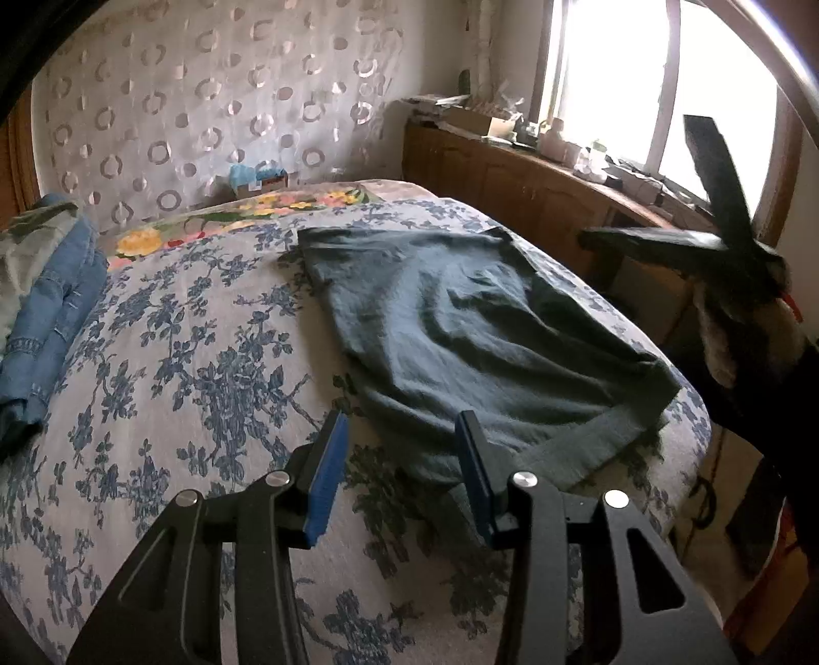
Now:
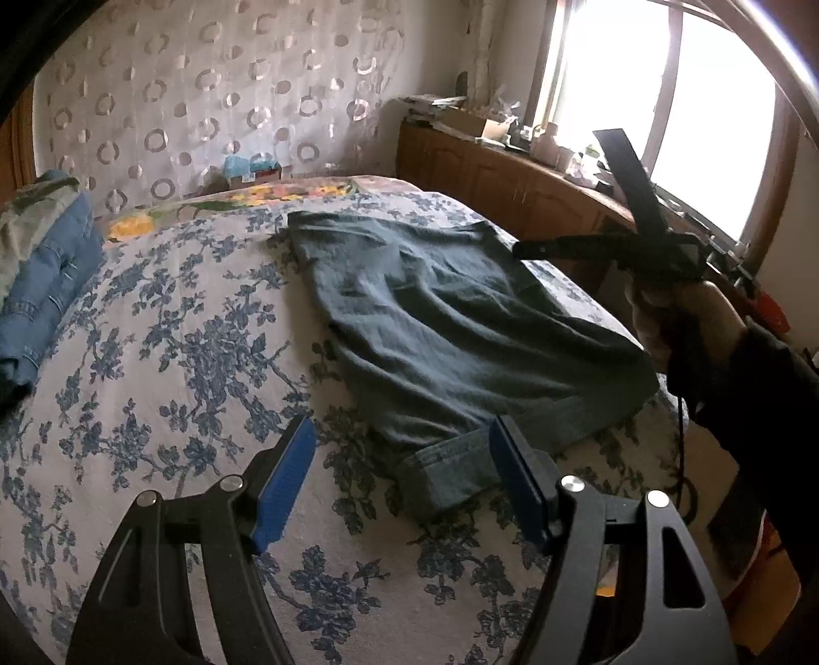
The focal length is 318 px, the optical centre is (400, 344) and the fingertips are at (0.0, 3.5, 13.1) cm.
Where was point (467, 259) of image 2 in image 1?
[484, 272]
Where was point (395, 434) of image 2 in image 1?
[425, 472]
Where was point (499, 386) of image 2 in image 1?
[525, 413]
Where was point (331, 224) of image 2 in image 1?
[344, 242]
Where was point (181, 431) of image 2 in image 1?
[201, 476]
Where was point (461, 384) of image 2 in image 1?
[486, 413]
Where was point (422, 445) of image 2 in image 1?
[453, 483]
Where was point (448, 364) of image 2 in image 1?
[471, 392]
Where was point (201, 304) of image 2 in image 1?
[213, 334]
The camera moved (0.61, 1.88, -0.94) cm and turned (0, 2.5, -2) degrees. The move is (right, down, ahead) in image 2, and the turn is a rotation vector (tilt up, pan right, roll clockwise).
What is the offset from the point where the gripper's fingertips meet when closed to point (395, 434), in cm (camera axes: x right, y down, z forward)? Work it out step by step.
In image 1: (425, 472)
Lens distortion: too large to triangulate
Estimated depth ≈ 15.5 cm
Right of the camera = (x - centre x) × depth / focal length = (395 - 400) × 15.5 / 318 = -0.2 cm
Down from the camera = (y - centre y) × depth / focal length = (434 - 344) × 15.5 / 318 = 4.4 cm
From the fingertips = (right, down, depth) - fingertips = (-0.2, 4.4, 15.5) - (0.0, 3.5, 13.1) = (-0.2, 0.9, 2.4) cm
Between the fingers? no
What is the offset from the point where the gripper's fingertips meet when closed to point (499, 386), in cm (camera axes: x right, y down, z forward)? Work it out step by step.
In image 1: (525, 413)
Lens distortion: too large to triangulate
Estimated depth ≈ 19.2 cm
Right of the camera ≈ 6.2 cm
Down from the camera ≈ 2.7 cm
From the fingertips = (right, down, depth) - fingertips = (6.2, 2.7, 19.2) - (0.0, 3.5, 13.1) = (6.2, -0.8, 6.1) cm
Between the fingers? no
